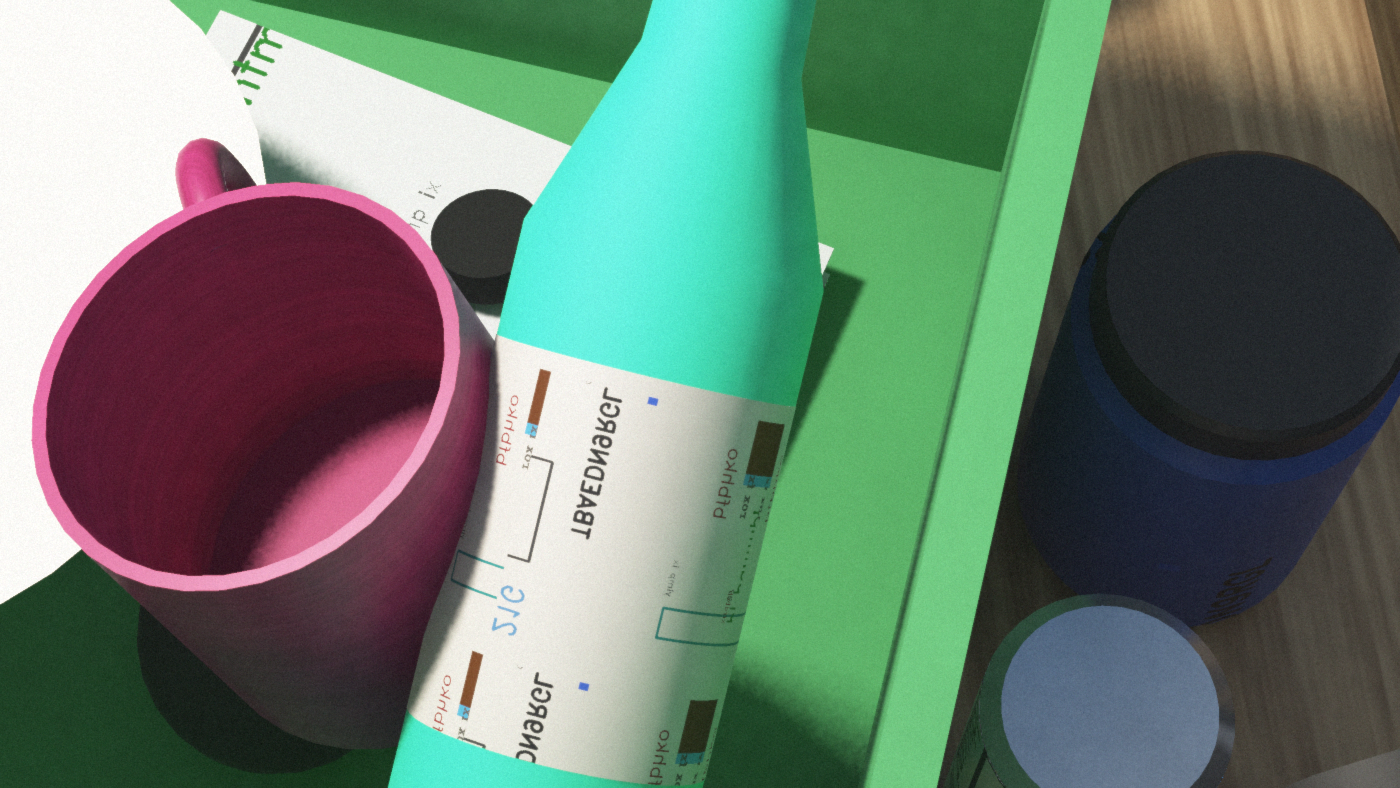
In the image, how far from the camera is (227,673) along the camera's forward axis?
23.16 inches

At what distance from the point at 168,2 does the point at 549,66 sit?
14.4 centimetres

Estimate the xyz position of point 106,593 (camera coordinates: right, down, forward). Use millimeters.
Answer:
(-151, 51, 748)

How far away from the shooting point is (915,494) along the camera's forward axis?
763 millimetres

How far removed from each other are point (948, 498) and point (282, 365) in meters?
0.17

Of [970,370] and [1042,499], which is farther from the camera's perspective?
[1042,499]

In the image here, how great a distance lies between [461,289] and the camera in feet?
2.47

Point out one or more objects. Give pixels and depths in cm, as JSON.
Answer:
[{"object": "mug", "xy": [273, 439], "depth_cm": 64.7}]

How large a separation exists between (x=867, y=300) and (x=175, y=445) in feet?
0.75

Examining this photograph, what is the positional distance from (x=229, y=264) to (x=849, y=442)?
221mm

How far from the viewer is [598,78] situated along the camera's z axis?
2.649 ft

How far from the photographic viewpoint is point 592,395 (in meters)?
0.55

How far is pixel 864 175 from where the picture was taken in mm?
799

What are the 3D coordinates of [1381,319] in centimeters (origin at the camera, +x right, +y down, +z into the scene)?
(15.0, -1.6, 64.9)

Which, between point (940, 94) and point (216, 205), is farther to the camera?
point (940, 94)

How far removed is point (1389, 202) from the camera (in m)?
0.80

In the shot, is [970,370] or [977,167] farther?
[977,167]

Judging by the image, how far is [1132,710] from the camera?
1.987ft
